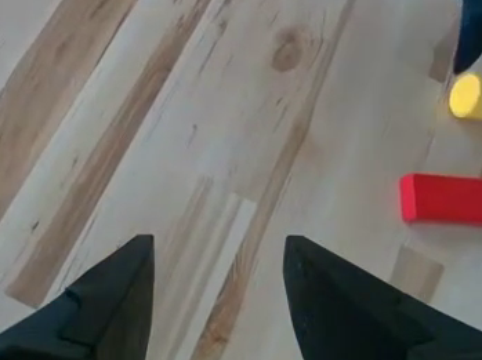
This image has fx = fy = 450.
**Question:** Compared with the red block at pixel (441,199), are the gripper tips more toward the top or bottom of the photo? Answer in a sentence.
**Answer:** The gripper tips are closer to the bottom edge than the red block at pixel (441,199).

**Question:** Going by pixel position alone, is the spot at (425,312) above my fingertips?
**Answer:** No.

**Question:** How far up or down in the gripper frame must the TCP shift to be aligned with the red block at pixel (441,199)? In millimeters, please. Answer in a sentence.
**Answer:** The TCP, moving up or down in the gripper's own frame to center on the red block at pixel (441,199), needs to go 52 millimeters down.

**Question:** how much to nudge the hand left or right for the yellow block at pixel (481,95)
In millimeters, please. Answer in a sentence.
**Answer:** Measured sideways from the fingers, the position of the yellow block at pixel (481,95) is 184 millimeters to the right.

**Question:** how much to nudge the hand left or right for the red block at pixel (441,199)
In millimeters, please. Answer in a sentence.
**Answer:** Measured sideways from the fingers, the position of the red block at pixel (441,199) is 151 millimeters to the right.

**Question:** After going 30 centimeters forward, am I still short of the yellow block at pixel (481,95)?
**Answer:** no

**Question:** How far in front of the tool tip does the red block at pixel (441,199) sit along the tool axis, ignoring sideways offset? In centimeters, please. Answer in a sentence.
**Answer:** The remaining forward travel before the fingers are even with the red block at pixel (441,199) is 16.4 centimeters.

